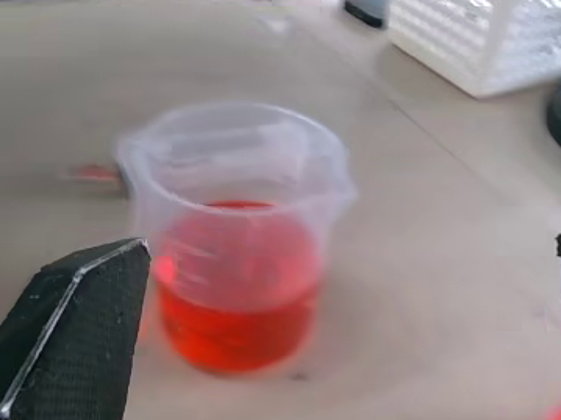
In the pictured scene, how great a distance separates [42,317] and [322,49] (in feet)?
1.787

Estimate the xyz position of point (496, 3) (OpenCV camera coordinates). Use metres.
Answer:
(0.161, -0.154, 0.460)

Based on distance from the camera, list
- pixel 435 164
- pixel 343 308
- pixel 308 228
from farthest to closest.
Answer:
1. pixel 435 164
2. pixel 343 308
3. pixel 308 228

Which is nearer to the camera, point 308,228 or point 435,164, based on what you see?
point 308,228

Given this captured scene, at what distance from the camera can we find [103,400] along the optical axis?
0.081m

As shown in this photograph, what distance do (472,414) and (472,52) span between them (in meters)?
0.313

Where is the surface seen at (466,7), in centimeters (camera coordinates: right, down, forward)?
(14.6, -15.9, 48.5)

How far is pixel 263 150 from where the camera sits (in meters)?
0.307

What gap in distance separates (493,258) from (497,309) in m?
0.044

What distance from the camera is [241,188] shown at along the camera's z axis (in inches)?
12.38

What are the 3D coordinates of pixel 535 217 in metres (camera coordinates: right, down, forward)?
(0.171, 0.005, 0.408)

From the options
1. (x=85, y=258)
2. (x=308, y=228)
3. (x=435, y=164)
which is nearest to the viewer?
(x=85, y=258)

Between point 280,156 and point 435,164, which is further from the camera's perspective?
point 435,164

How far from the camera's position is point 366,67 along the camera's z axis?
0.555 m

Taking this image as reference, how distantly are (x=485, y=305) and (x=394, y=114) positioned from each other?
204 mm

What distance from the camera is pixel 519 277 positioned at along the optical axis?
363mm

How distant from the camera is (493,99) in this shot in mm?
516

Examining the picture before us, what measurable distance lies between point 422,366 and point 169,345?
0.422 feet

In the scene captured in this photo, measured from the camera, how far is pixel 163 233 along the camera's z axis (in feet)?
0.874

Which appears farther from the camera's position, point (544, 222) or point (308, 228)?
point (544, 222)

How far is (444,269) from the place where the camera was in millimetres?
364

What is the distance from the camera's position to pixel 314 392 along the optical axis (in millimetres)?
293

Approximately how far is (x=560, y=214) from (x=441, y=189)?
0.264ft
